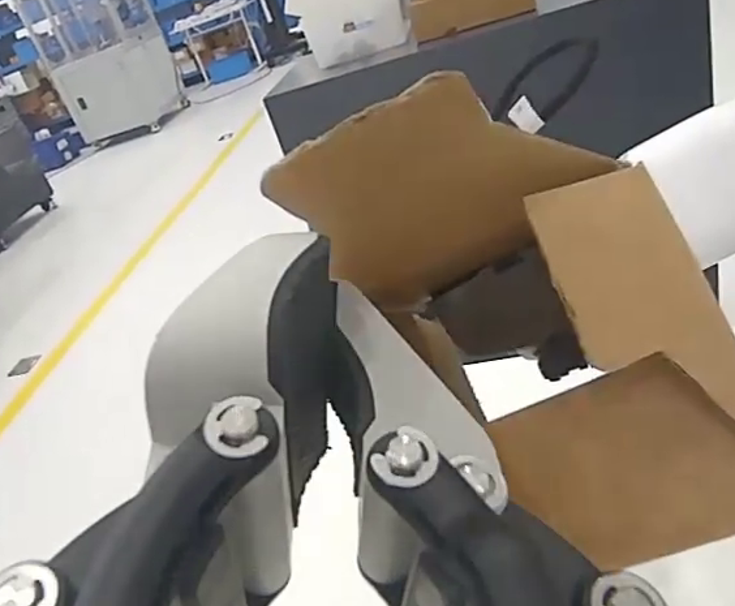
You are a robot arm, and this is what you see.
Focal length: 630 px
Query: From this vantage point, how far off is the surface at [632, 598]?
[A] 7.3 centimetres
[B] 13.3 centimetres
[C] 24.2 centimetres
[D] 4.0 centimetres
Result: A
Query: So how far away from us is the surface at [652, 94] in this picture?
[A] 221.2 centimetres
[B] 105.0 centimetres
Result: B
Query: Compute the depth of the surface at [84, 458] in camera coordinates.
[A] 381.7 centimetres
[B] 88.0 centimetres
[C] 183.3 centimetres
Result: C
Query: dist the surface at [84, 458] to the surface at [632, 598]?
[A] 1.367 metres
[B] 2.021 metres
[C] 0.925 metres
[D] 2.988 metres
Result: B
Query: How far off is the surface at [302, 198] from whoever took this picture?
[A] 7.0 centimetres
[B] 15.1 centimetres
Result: B
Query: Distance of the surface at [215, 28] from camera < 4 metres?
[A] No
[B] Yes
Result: A
